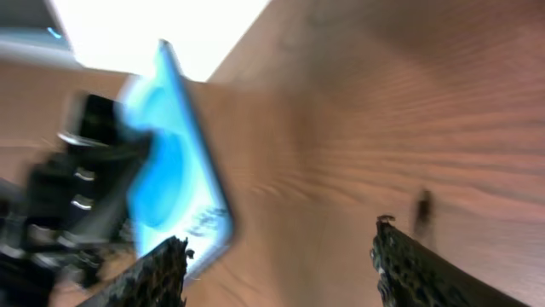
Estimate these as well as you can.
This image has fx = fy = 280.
Follow the gripper's pointing line: does it get within 3 cm of the phone? Return JSON.
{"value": false}
Tell me the along-axis distance from the gripper's tips to the phone. (Unit: cm) Return JSON.
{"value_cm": 4.7}
